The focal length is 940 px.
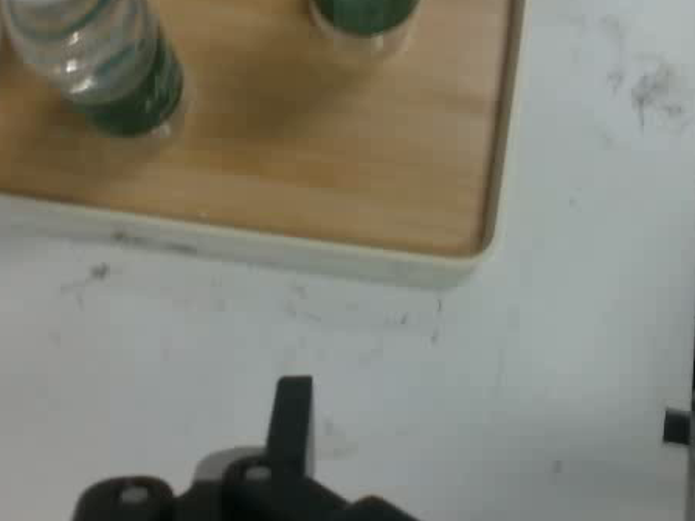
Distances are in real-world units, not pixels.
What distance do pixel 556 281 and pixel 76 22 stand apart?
0.29 metres

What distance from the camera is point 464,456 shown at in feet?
1.66

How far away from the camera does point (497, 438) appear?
50.7 centimetres

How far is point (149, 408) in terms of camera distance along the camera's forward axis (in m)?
0.51

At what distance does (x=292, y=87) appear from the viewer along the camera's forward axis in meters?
0.53

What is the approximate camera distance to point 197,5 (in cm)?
52.9

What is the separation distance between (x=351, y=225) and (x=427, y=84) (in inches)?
3.61

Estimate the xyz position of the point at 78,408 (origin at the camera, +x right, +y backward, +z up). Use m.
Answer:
(-0.143, -0.504, -0.079)

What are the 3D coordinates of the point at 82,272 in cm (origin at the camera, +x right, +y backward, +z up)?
(-14.3, -51.3, -0.6)

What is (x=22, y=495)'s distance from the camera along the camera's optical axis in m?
0.50

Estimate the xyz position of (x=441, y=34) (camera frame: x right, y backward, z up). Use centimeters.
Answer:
(5.3, -53.1, 12.9)

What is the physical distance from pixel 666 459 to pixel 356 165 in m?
0.23

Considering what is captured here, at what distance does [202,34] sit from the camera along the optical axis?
1.730ft

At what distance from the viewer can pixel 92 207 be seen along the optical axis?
1.690 ft

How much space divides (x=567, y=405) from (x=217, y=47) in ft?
0.91

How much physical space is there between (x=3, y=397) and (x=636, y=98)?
383 millimetres

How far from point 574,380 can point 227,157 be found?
0.23 m

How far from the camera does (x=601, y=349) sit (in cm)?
51.3

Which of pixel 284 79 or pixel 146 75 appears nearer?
pixel 146 75

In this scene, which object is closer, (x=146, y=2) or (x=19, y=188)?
(x=146, y=2)
